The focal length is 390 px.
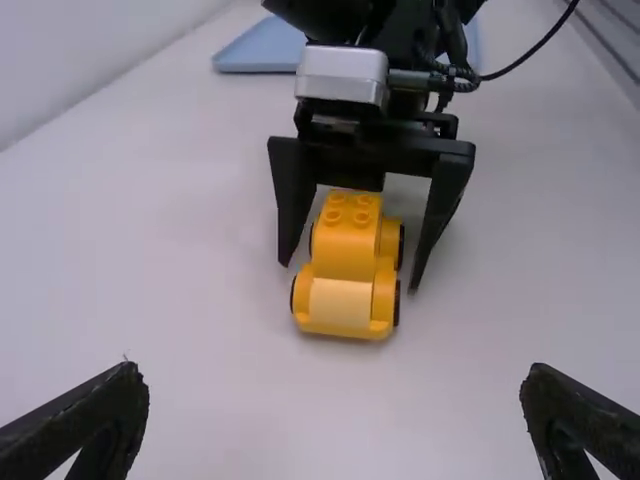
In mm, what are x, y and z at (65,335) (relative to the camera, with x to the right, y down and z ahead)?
(-163, 57, 239)

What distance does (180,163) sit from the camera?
381mm

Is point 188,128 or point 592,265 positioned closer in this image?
point 592,265

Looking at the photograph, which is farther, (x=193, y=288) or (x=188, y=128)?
(x=188, y=128)

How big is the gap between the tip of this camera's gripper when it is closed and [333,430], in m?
0.11

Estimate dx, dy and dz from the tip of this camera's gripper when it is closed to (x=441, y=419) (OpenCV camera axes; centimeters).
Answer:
(5.4, 5.0, 9.1)

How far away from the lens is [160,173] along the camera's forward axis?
0.37 metres

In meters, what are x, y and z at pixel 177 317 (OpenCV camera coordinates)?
(-0.094, 0.046, 0.243)

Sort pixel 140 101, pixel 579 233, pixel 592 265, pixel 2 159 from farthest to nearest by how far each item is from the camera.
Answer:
pixel 140 101
pixel 2 159
pixel 579 233
pixel 592 265

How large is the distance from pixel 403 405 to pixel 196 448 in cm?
10.2

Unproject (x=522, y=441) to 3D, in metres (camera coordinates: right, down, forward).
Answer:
(0.088, 0.090, 0.176)

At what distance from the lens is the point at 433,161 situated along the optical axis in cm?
22.4

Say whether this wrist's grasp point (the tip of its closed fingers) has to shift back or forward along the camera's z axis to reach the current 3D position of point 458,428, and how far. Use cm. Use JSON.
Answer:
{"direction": "forward", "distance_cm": 8.8}

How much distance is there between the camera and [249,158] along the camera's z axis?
377 millimetres

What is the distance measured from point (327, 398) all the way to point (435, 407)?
5.4 cm

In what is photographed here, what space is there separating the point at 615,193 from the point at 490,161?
0.10 m

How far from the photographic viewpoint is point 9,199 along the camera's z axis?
358 mm

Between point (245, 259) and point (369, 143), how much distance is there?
0.12m

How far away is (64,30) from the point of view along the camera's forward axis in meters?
0.51

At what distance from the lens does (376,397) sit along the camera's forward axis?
0.20 meters

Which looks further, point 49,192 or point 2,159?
point 2,159

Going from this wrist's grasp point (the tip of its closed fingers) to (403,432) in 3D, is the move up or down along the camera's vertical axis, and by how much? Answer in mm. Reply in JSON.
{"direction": "down", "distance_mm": 55}

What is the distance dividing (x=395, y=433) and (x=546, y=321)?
110 mm

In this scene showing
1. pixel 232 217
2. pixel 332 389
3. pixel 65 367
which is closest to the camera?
pixel 332 389

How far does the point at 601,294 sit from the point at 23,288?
0.38m

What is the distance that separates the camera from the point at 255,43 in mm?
637

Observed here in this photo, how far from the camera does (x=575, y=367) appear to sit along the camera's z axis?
20.0 centimetres
